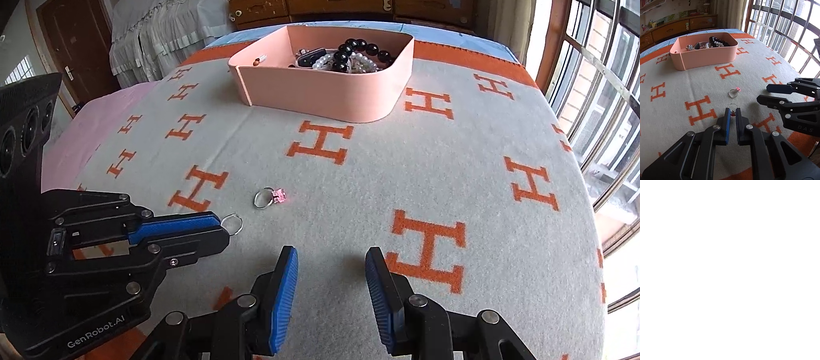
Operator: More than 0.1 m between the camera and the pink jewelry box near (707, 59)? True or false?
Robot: true
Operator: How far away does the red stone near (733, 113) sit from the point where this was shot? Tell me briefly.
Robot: Around 0.134 m.
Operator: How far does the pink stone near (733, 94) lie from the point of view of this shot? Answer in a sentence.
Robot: I'd estimate 0.161 m.
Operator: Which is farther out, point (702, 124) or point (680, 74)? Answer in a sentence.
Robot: The farther one is point (680, 74).
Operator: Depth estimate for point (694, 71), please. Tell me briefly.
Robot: Somewhere near 0.186 m.
